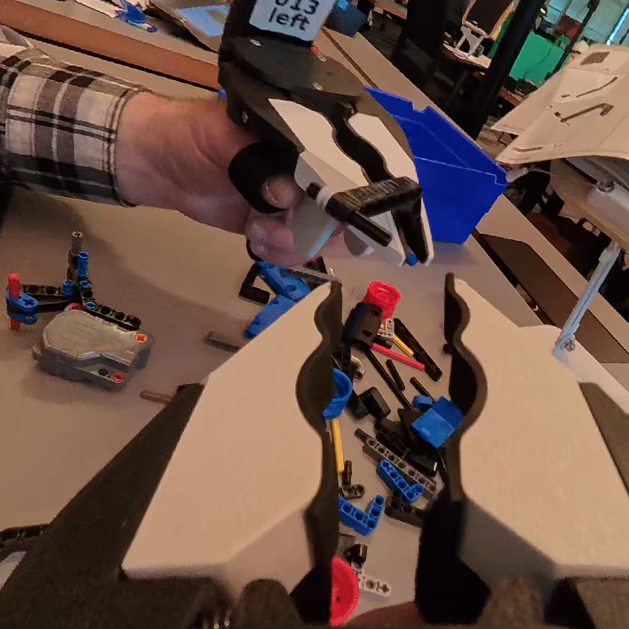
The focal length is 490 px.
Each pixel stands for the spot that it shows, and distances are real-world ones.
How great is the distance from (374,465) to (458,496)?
0.817 feet

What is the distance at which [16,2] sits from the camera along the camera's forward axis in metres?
0.65

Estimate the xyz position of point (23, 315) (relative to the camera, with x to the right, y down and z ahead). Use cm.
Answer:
(-15.7, 0.1, 30.2)

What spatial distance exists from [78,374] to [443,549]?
0.730 feet

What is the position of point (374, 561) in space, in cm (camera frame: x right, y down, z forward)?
(3.5, 13.4, 25.7)

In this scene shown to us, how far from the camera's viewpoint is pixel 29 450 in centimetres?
26.2

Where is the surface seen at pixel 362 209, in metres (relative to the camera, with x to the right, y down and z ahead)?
(0.017, -0.033, 0.154)

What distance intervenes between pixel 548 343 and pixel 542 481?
18.45 inches

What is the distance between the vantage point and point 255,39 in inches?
10.74

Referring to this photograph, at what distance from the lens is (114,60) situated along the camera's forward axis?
27.92 inches

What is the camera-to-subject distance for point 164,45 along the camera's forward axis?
70.9 centimetres

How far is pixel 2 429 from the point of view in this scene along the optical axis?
267 millimetres

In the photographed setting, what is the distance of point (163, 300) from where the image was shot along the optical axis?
0.37 metres

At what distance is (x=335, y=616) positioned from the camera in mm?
216

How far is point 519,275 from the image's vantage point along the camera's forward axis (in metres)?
0.60

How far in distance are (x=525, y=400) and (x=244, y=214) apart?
260 millimetres
